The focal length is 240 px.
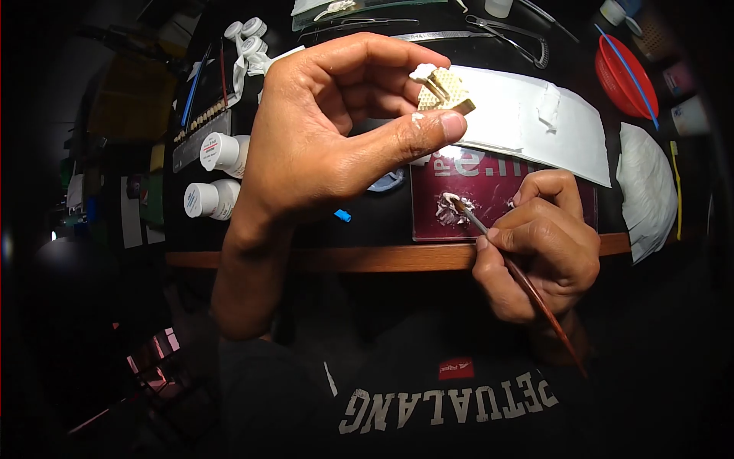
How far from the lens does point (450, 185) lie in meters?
0.19

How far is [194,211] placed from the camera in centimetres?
19.2

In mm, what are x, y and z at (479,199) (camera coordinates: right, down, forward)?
(94, -32, 180)

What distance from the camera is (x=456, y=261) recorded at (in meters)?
0.20

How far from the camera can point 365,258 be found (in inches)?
8.54

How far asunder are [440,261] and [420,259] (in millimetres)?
18

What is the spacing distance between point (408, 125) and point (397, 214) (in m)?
0.12

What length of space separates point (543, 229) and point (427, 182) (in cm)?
11.0

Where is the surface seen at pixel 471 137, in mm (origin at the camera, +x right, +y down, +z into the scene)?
(86, -83, 168)

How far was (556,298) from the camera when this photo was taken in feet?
0.36

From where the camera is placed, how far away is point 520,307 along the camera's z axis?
0.13 metres

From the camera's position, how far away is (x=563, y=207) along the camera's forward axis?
11.9 centimetres

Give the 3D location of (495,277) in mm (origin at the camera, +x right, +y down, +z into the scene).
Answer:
(83, 26, 134)

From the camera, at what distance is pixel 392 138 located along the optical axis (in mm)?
90

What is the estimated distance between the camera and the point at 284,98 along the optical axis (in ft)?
0.29
